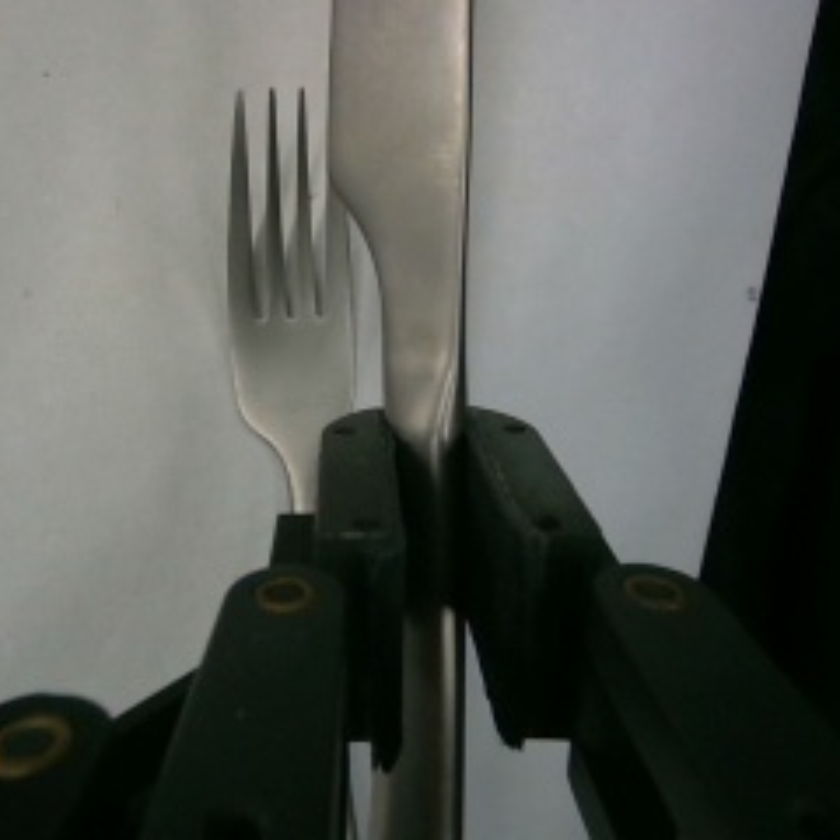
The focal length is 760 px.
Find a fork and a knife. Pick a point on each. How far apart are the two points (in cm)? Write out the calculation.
Fork: pixel (292, 320), depth ≈ 15.0 cm
Knife: pixel (400, 40), depth ≈ 8.8 cm
Difference in the image plane ≈ 3.1 cm
Depth difference = 15.0 − 8.8 = 6.2 cm
Straight-line distance = √(difference in the image plane² + depth difference²) = √(3.1² + 6.2²) = 6.9 cm
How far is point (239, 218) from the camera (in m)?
0.152
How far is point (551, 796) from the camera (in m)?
0.144
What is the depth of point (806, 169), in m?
0.209
